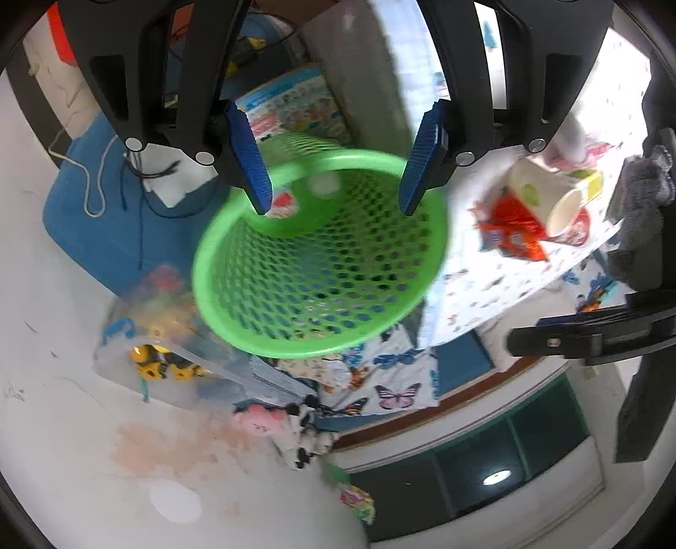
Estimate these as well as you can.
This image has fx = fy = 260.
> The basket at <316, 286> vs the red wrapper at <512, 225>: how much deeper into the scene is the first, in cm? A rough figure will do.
About 14 cm
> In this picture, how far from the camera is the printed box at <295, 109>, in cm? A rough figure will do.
About 35 cm
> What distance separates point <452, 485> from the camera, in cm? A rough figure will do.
About 138 cm
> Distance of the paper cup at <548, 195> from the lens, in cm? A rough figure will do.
About 19 cm
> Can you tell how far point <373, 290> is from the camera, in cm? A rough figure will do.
About 37 cm
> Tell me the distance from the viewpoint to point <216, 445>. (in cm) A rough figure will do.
About 74 cm
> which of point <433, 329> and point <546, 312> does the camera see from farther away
Point <546, 312>
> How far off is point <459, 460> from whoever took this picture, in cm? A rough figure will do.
About 149 cm
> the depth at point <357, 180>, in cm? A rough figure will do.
About 40 cm
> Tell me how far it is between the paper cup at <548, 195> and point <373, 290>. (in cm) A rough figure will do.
About 27 cm
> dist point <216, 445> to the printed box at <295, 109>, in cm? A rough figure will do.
About 104 cm
